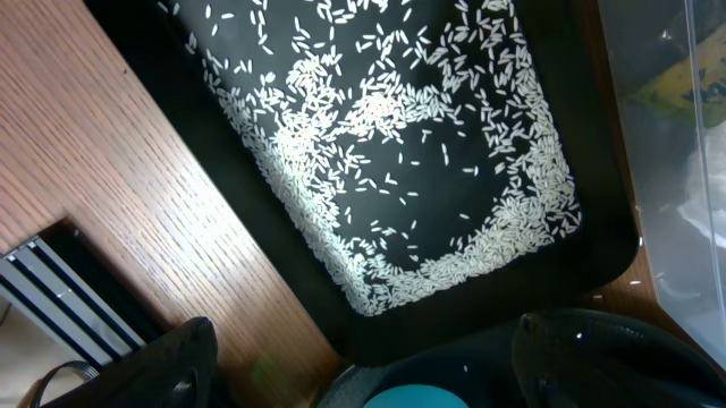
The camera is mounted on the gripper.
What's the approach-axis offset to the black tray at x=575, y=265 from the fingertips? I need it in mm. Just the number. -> 116
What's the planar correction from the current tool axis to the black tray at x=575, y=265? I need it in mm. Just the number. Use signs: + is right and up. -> (129, -61)
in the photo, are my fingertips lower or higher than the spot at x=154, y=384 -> higher
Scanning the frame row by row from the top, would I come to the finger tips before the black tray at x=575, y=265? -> no
